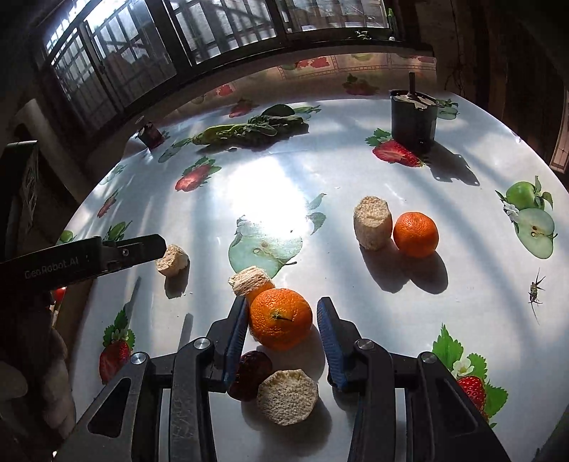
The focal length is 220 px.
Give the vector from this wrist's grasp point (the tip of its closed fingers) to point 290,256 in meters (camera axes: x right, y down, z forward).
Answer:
(0.005, -0.028, 0.032)

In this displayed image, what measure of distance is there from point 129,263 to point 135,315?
8.0 centimetres

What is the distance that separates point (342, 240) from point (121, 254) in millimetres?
153

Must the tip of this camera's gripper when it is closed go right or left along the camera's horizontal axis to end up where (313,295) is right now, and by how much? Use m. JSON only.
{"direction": "right", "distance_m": 0.020}

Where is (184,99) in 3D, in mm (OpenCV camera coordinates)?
(-559, -844, 962)

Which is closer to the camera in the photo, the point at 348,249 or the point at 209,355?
the point at 209,355

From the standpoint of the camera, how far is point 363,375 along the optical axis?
64 mm

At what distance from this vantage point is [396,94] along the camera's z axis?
18.9cm

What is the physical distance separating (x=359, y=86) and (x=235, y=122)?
276mm

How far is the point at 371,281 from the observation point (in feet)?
0.436

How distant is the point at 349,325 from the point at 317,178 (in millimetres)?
154

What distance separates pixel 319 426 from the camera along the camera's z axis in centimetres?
8.8

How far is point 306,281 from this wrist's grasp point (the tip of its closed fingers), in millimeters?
26

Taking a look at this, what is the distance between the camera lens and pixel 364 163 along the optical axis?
0.206 metres

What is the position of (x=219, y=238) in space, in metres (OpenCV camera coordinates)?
(-0.056, -0.006, 0.191)

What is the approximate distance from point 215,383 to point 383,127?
0.324m

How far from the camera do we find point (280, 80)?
1.297 feet

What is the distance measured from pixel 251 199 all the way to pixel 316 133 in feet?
0.471

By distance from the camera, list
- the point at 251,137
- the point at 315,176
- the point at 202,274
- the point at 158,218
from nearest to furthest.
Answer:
the point at 202,274, the point at 315,176, the point at 158,218, the point at 251,137

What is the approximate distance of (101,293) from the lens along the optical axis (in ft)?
0.648

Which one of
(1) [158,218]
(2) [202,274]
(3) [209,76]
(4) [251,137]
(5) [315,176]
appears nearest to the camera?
(2) [202,274]

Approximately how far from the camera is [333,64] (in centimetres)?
34.5

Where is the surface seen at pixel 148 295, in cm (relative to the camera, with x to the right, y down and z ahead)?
(-12.5, 4.7, 17.4)

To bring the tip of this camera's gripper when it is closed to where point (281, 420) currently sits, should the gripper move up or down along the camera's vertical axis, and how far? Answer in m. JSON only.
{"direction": "down", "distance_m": 0.047}

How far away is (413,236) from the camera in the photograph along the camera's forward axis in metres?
0.116

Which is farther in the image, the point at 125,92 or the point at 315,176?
the point at 125,92
